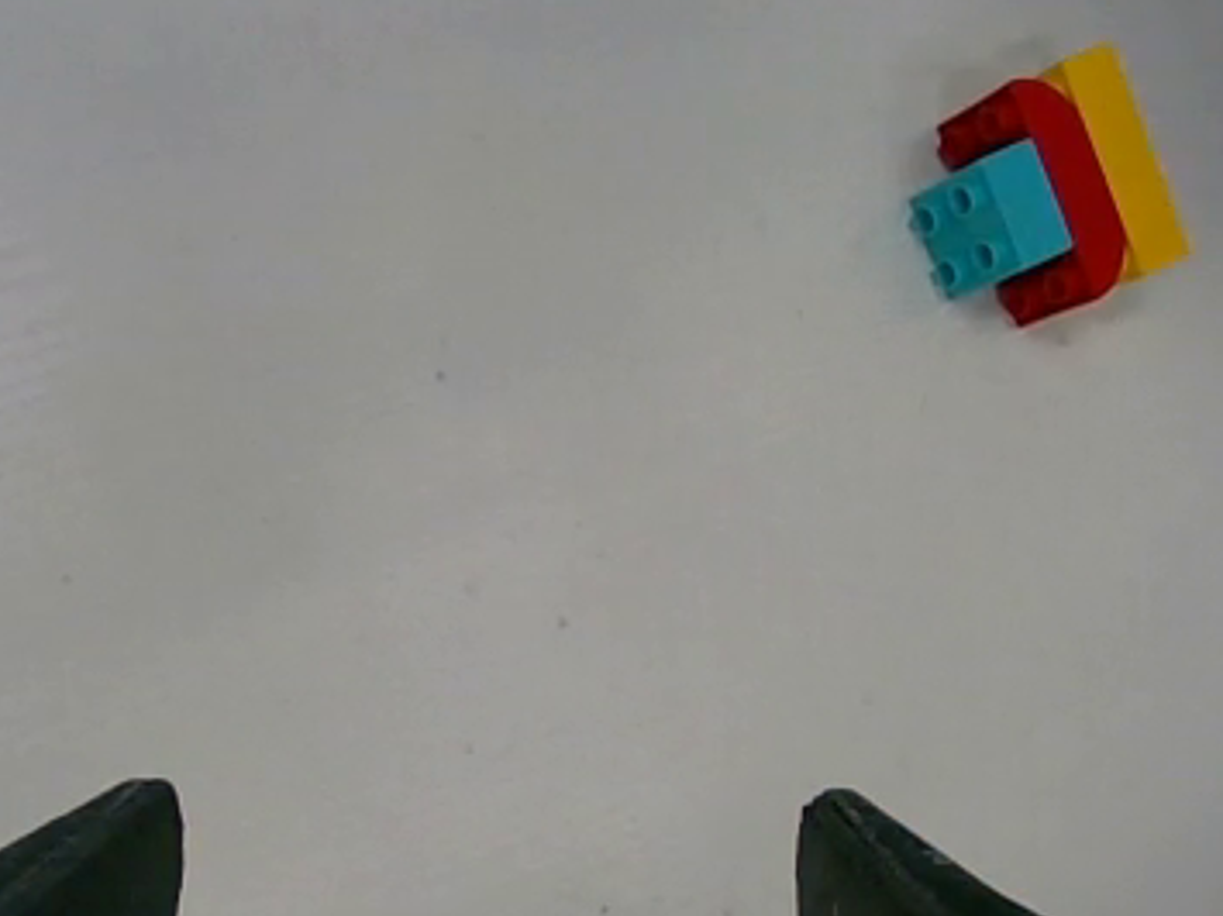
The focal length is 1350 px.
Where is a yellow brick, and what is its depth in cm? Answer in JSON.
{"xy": [1097, 80], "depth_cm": 36.4}
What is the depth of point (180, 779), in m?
0.304
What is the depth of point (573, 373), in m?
0.341
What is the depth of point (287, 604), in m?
0.313
